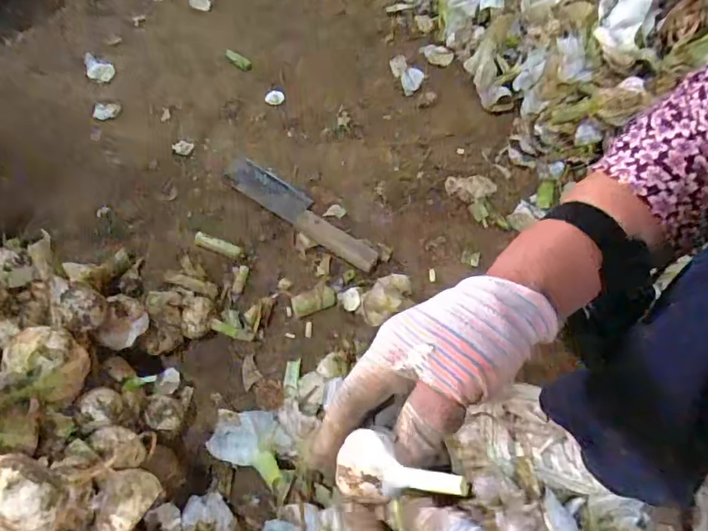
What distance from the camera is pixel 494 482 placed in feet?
1.486

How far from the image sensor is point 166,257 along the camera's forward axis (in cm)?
58.1

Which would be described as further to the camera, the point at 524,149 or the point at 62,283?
the point at 524,149

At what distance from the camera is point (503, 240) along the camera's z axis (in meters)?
0.640

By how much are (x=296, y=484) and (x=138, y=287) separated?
0.286 m

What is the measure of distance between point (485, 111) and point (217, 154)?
0.399 metres

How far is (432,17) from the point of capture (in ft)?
2.705

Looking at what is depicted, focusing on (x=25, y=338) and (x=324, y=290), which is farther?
(x=324, y=290)

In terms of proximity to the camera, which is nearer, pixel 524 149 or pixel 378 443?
pixel 378 443

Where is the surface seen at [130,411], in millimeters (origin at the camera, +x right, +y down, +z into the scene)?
(-215, 140, 455)

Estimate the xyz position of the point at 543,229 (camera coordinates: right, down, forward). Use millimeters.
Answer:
(122, -23, 328)

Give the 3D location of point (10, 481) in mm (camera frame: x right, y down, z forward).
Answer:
(-216, 136, 293)

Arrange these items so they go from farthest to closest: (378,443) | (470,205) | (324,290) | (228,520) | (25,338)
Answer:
(470,205), (324,290), (228,520), (25,338), (378,443)

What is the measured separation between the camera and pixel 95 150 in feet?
2.097

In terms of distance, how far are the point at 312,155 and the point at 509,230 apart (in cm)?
27.4

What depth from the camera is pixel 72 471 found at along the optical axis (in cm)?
35.9

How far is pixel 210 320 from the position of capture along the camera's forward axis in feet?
1.746

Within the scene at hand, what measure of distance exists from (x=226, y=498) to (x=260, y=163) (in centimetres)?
40.7

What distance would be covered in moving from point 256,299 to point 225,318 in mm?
45

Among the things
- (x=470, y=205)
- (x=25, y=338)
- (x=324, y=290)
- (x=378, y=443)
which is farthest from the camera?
(x=470, y=205)

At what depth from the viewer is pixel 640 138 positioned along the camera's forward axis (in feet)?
1.107

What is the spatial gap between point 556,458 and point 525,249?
238 mm

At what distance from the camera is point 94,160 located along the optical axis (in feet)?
2.089
